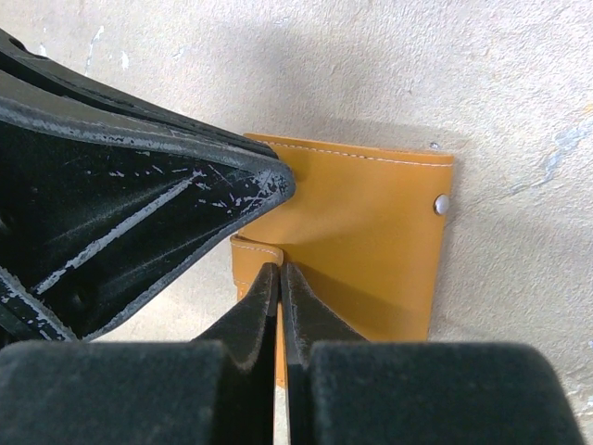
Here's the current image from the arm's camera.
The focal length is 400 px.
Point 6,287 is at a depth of 8.6 cm.
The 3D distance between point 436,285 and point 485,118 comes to 5.9 cm.
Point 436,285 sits 14.5 cm from the camera.
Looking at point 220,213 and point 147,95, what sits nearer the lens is point 220,213.
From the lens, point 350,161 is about 13.2 cm away.
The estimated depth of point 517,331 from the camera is 13.6 cm.
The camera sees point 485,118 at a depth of 12.4 cm.
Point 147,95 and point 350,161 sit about 11.6 cm from each other.
